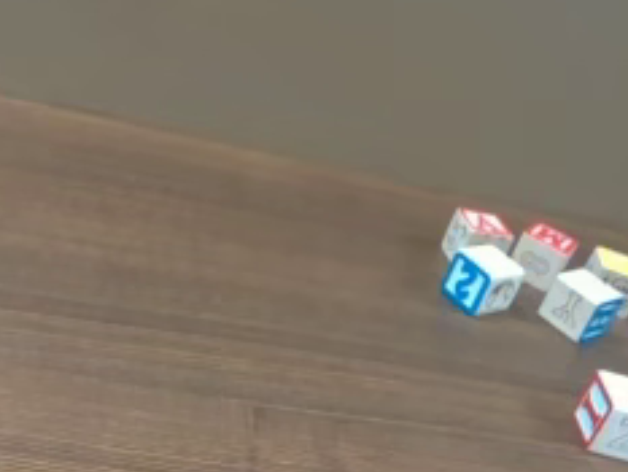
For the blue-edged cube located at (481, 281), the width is 4.0 cm.
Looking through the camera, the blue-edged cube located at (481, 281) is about 50.2 cm away.
